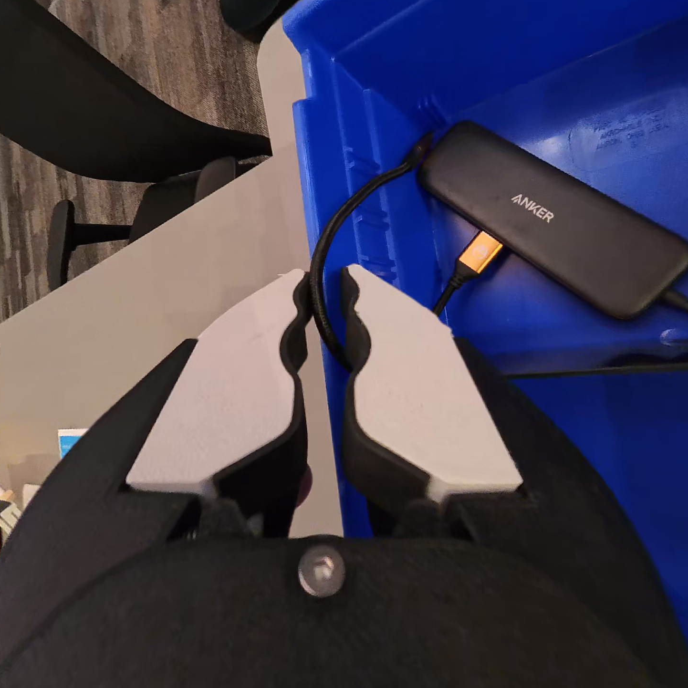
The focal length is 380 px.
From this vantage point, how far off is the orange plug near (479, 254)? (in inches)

About 7.4 inches.

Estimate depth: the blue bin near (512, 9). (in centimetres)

Around 13.9 centimetres.

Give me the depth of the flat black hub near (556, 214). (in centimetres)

About 17.2 centimetres from the camera.

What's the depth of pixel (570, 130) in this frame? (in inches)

Approximately 6.9 inches.

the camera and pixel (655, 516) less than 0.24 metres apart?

Yep

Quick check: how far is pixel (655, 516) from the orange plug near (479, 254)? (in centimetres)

The distance is about 13.2 centimetres.

